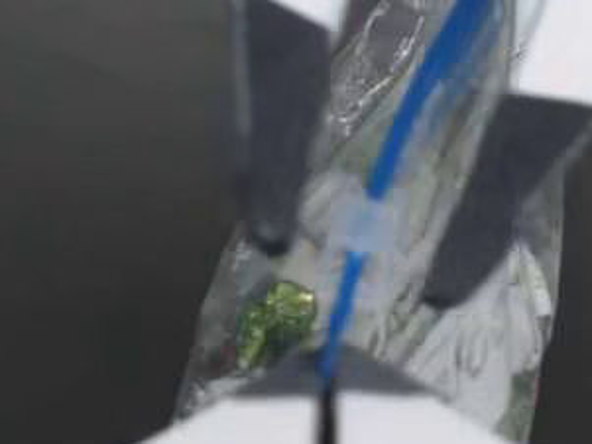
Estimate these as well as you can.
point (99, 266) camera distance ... 32.7 cm
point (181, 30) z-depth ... 39.7 cm
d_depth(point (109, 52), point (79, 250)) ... 5.7 cm
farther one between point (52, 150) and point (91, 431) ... Point (52, 150)
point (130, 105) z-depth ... 37.1 cm
